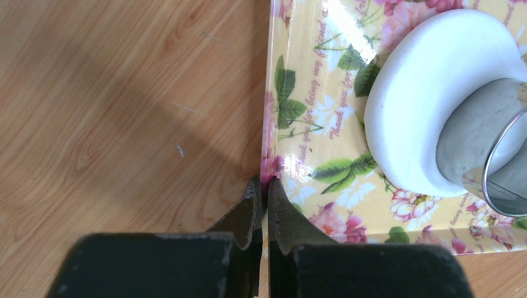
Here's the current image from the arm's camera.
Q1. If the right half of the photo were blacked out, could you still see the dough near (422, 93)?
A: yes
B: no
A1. B

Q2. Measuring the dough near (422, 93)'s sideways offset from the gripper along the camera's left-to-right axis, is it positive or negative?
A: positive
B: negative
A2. A

